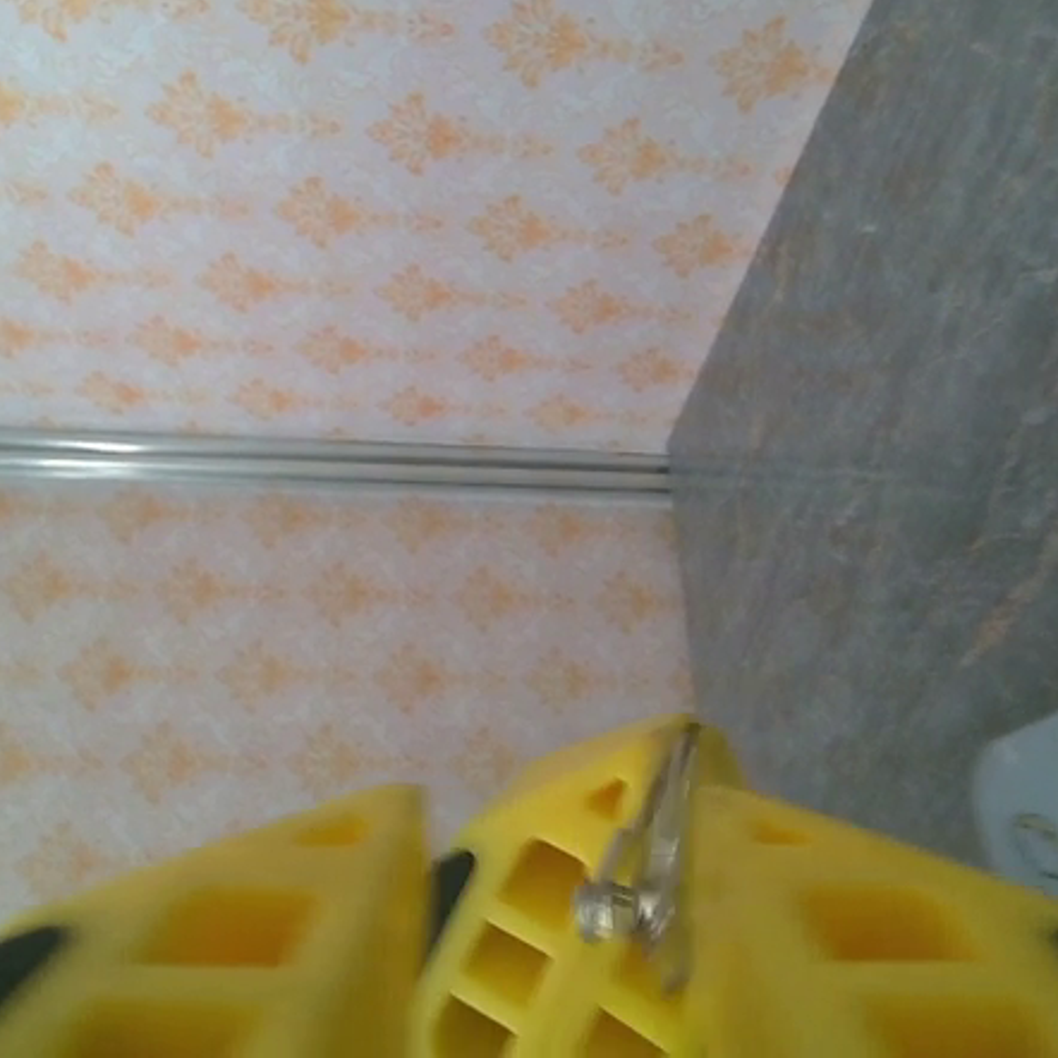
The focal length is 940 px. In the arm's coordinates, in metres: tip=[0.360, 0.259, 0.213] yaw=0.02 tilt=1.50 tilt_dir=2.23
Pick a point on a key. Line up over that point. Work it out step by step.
Key: at (654, 850)
Going straight down, the gripper lands: right of the picture
Gap right in the picture ≈ -0.034 m
Gap up in the picture ≈ 0.001 m
Picture right, in the arm's axes = (cos(yaw), sin(yaw)) = (cos(0.02), sin(0.02)) = (1.000, 0.020)
Picture up, in the arm's axes = (-sin(yaw), cos(yaw)) = (-0.020, 1.000)
Move = gap right · picture right + gap up · picture up = -0.034 · (1.000, 0.020) + 0.001 · (-0.020, 1.000) = (-0.034, 0.000) m
New position = tip + move = (0.360, 0.259) + (-0.034, 0.000) = (0.326, 0.259) m
Distance to move = √((-0.034)² + 0.000²) = 0.034 m
Already lined up (within 0.02 m)? 0.034 ≥ 0.02, so no
